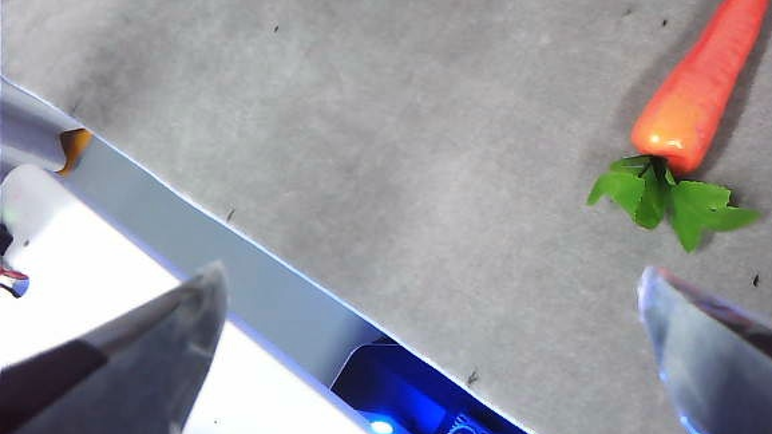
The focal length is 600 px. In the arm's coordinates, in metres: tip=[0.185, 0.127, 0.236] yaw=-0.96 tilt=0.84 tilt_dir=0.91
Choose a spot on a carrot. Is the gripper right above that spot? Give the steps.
Carrot: at (699, 97)
Going straight down, the gripper lands at: (563, 379)
Gap right in the image ≈ 0.088 m
Gap up in the image ≈ 0.138 m
Image right, in the arm's axes = (cos(yaw), sin(yaw)) = (cos(-0.96), sin(-0.96)) = (0.574, -0.819)
Image up, in the arm's axes = (-sin(yaw), cos(yaw)) = (0.819, 0.574)
Move = gap right × image right + gap up × image up = 0.088 × (0.574, -0.819) + 0.138 × (0.819, 0.574) = (0.164, 0.007) m
Target = tip + move = (0.185, 0.127) + (0.164, 0.007) = (0.349, 0.134) m
Length of the move = √(0.164² + 0.007²) = 0.164 m
Lined up (within 0.02 m)? 0.164 ≥ 0.02, so no
